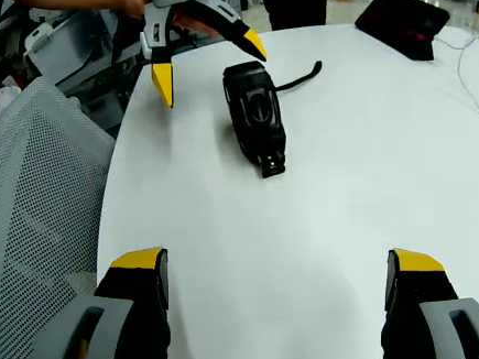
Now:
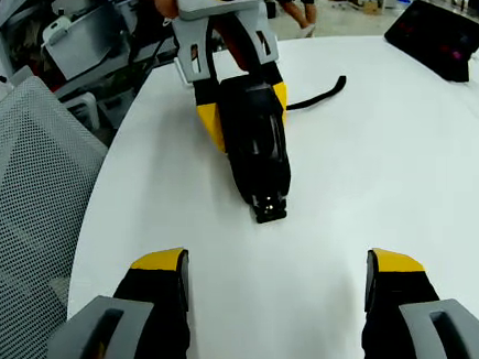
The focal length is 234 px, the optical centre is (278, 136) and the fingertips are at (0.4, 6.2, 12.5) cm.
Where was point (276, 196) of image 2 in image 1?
[276, 154]
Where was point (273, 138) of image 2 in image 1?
[272, 109]
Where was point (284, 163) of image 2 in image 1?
[281, 128]
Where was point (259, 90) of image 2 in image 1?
[258, 73]
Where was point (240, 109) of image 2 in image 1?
[244, 88]
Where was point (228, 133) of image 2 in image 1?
[234, 108]
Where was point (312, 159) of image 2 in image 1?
[297, 137]
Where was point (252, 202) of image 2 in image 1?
[257, 161]
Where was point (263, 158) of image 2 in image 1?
[265, 124]
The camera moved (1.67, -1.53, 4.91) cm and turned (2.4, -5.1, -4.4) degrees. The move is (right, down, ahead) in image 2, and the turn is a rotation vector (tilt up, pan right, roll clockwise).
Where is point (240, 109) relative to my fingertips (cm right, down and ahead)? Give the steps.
Match in image 1: (244, 88)
Lens distortion: small
Corrected for the turn = (244, 88) rotated by (-2.4, 5.1, 4.4) degrees = (269, 97)
Shift in x = 269 - 240 = 29 px
Pixels from centre = 269 - 278 = -9 px
Depth = (focal length * move right - pixels from centre * move ahead) / shift = (234 * 1.67 - (-9) * 4.91) / 29 = (390.78 - (-44.19)) / 29 = 434.97 / 29 = 15.0 cm
Right of the camera = (x - centre x) * depth / focal length = (240 - 278) * 15.0 / 234 = -2.4 cm
Down from the camera = (y - centre y) * depth / focal length = (109 - 136) * 15.0 / 234 = -1.7 cm
From the fingertips = (right, down, depth) - fingertips = (-2.4, -1.7, 15.0) - (0.4, 6.2, 12.5) = (-2.8, -7.9, 2.5) cm
Is that point where the fingertips would close? no
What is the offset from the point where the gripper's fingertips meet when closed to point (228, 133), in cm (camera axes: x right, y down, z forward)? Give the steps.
Match in image 1: (234, 108)
Lens distortion: small
Corrected for the turn = (234, 108) rotated by (-2.4, 5.1, 4.4) degrees = (257, 116)
Shift in x = 257 - 228 = 29 px
Pixels from centre = 257 - 278 = -21 px
Depth = (focal length * move right - pixels from centre * move ahead) / shift = (234 * 1.67 - (-21) * 4.91) / 29 = (390.78 - (-103.11)) / 29 = 493.89 / 29 = 17.0 cm
Right of the camera = (x - centre x) * depth / focal length = (228 - 278) * 17.0 / 234 = -3.6 cm
Down from the camera = (y - centre y) * depth / focal length = (133 - 136) * 17.0 / 234 = -0.2 cm
From the fingertips = (right, down, depth) - fingertips = (-3.6, -0.2, 17.0) - (0.4, 6.2, 12.5) = (-4.0, -6.4, 4.5) cm
Is that point where the fingertips would close? no
